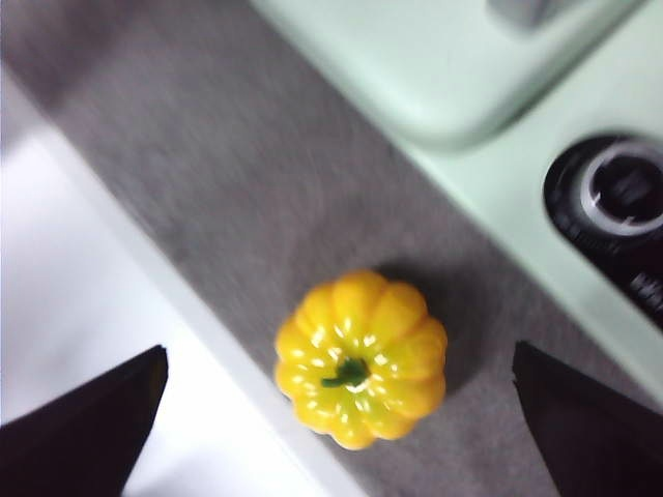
Operator: In this picture, how far from the camera is the pumpkin near (362, 357)? Use cm.
Robot: Roughly 21.4 centimetres from the viewpoint.
Operator: Would you say the point at (485, 430) sits under 35 centimetres away from the camera? (Y/N)
Robot: Y
Operator: Distance, the point at (523, 139) to the pumpkin near (362, 357)? Use cm.
Robot: Somewhere around 11.7 centimetres.
Operator: the depth at the point at (411, 452)? Use cm.
Robot: About 25.4 centimetres.
Operator: Estimate how far from the lens the point at (541, 72) is. Use cm.
Robot: 16.8 centimetres.
Operator: Can you tell how far the point at (523, 139) is from the camera? Use cm.
Robot: About 19.1 centimetres from the camera.
Operator: I'd like to know the distance between the point at (411, 452) and the point at (485, 430). Use cm.
Robot: ~4.1 centimetres
